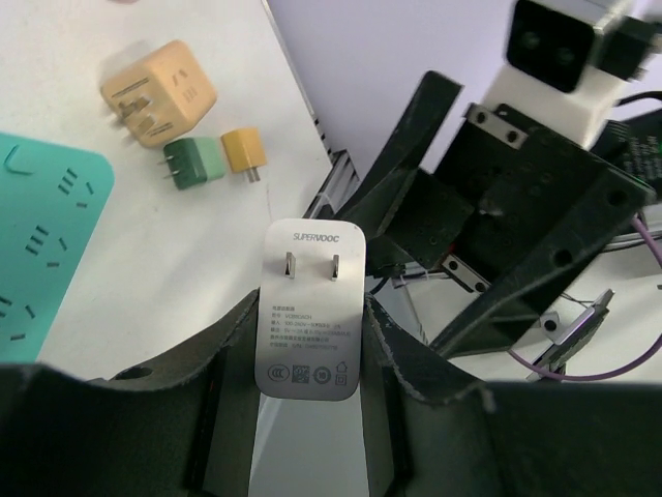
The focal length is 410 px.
Q1. Would the tan adapter located at x=163, y=93 turn out too wide for fingers spreading to 10 cm? Write 1 for yes and 0 for no.
A1. 0

Q2. Horizontal direction for moving the teal triangular power strip located at x=56, y=186 to the green plug located at x=197, y=161? (left/right)
A2. Right

Q3. On screen, is the teal triangular power strip located at x=56, y=186 positioned down or up compared with the tan adapter located at x=163, y=93?
A3. Down

